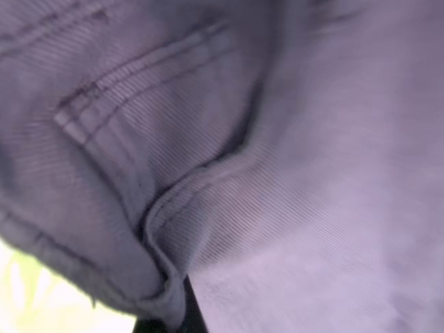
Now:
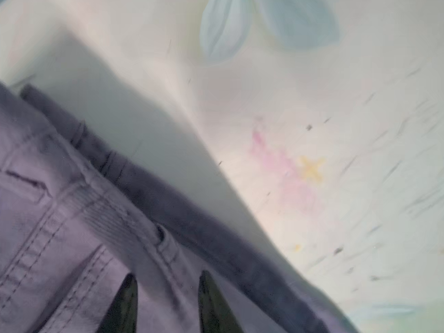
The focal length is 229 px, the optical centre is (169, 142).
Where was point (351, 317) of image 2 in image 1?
out of view
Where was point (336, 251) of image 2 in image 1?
out of view
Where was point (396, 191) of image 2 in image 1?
out of view
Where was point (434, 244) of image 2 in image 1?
out of view
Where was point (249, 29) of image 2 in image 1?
out of view
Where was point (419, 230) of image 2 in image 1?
out of view
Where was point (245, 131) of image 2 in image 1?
out of view
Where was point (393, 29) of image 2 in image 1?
out of view
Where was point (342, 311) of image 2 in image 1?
out of view
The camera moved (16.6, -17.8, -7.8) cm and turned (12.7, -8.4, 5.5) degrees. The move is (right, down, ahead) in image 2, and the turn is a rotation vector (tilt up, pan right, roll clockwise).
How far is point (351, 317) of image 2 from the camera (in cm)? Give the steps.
Same point in image 1: out of view, so can't triangulate
Depth ≈ 18.9 cm
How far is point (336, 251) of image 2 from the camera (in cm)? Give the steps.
Same point in image 1: out of view, so can't triangulate
Depth ≈ 17.5 cm
